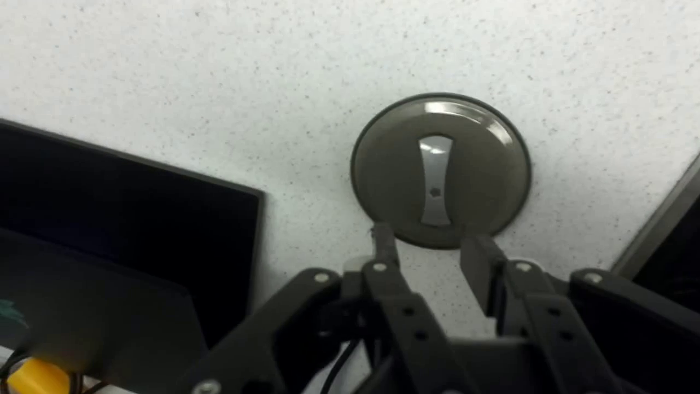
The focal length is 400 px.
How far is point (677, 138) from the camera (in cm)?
23.1
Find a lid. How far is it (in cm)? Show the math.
Pixel: (486, 169)
Edges: (350, 171), (530, 171)
Size in pixels = 530 − 350 = 180 px
Physical size ≈ 11.7 cm
Distance from the camera = focal length × physical size / size in pixels = 400 × 11.7 / 180 = 26.0 cm
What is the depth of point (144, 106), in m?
0.296
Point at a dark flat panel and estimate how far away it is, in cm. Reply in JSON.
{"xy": [219, 219], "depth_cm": 29.7}
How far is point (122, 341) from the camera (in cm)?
28.2
